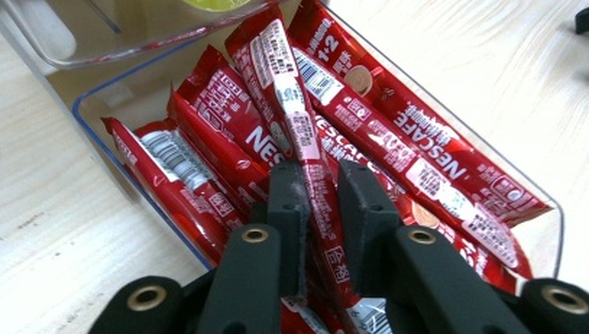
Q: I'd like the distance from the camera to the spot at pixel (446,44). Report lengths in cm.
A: 29.3
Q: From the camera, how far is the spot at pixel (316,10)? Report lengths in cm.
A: 15.2
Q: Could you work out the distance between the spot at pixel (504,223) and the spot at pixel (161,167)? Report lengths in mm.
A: 149
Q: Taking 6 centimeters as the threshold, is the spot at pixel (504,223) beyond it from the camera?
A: yes
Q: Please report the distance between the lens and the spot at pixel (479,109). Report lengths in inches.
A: 9.9
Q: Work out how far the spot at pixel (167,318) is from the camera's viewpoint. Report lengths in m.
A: 0.052
